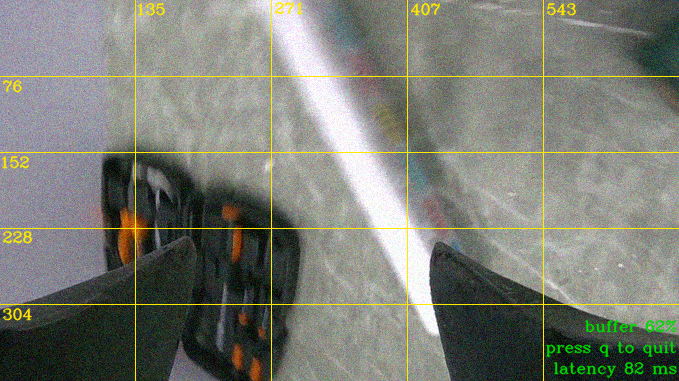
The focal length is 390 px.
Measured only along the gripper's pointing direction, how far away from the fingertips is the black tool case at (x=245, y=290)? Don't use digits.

thirteen centimetres

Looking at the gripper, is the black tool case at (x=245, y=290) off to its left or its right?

left

